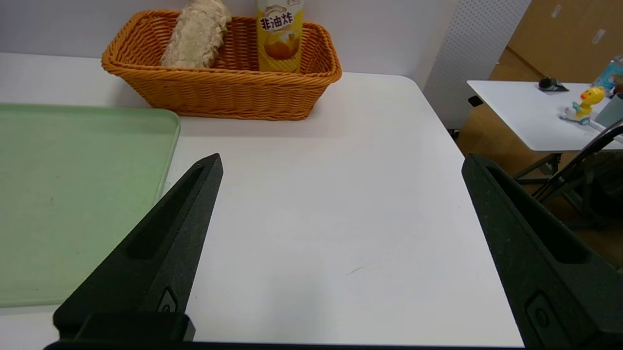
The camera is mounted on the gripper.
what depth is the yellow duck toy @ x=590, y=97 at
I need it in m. Approx. 1.039 m
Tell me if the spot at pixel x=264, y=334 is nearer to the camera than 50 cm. Yes
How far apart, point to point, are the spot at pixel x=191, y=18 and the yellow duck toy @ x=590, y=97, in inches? Approx. 48.8 in
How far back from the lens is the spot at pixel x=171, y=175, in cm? Approx. 37.1 cm
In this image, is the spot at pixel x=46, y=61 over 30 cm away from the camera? Yes
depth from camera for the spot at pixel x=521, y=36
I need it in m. Approx. 2.842 m
